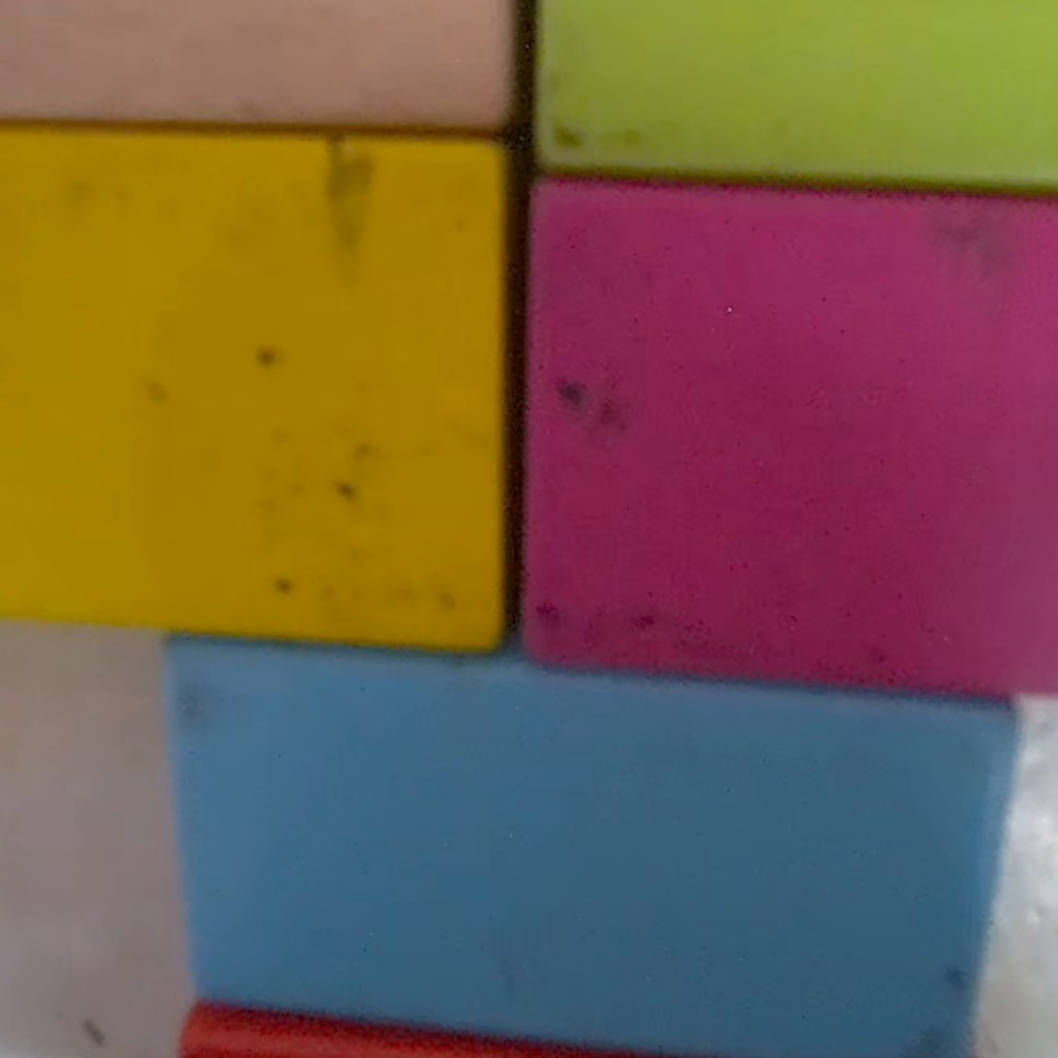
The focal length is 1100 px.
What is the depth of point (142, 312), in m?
0.067
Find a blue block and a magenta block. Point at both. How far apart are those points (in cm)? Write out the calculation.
Blue block: at (502, 845), depth ≈ 7.6 cm
Magenta block: at (936, 439), depth ≈ 6.5 cm
Difference across the image ≈ 3.7 cm
Depth difference = 7.6 - 6.5 = 1.1 cm
Straight-line distance = √(difference across the image² + depth difference²) = √(3.7² + 1.1²) = 3.9 cm
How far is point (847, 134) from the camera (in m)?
0.061
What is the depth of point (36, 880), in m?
0.098
